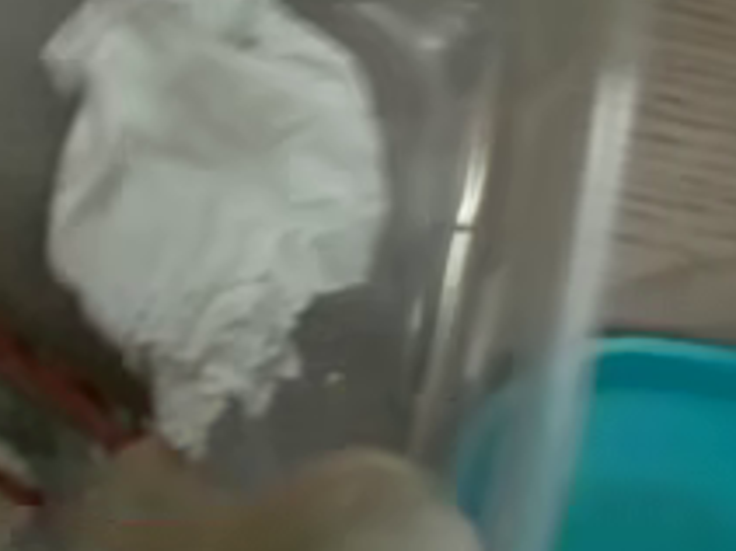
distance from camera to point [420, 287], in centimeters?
It's 29.9 centimeters away.
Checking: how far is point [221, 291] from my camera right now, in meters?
Looks like 0.264 meters.
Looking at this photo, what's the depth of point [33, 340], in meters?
0.292 meters or so.
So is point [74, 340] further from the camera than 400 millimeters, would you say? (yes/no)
no
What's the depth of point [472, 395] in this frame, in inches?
11.6 inches from the camera.
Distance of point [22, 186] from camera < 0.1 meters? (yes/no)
no
